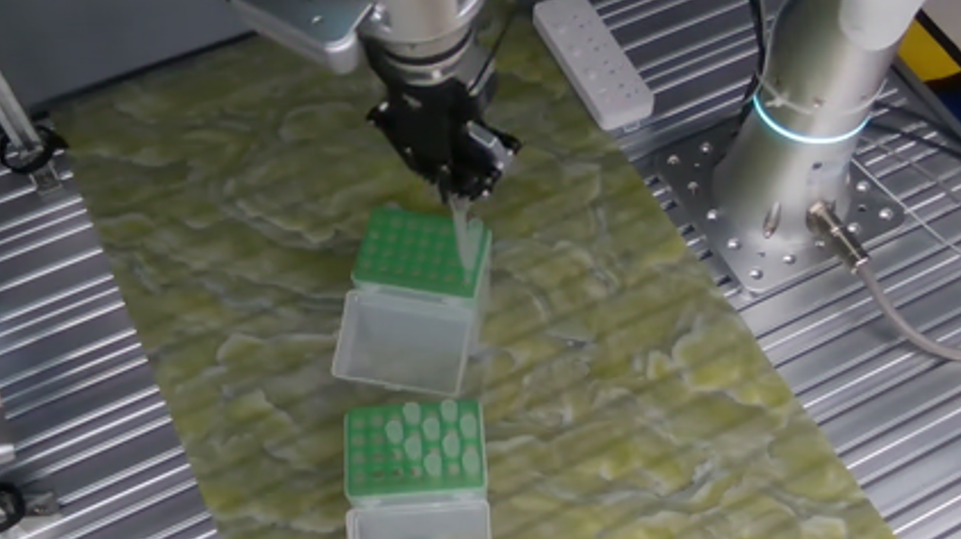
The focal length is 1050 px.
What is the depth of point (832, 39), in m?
0.96
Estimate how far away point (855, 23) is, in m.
0.93
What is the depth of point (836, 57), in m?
0.98
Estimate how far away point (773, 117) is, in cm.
107.7
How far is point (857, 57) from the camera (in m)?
0.97
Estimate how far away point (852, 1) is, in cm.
90.4
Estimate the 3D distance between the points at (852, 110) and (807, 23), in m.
0.11
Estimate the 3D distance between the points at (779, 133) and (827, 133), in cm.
4.8
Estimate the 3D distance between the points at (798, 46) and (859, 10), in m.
0.09
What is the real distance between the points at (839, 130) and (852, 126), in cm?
1.7
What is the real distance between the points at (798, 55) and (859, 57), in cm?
5.7
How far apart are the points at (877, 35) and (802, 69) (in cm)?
7.8
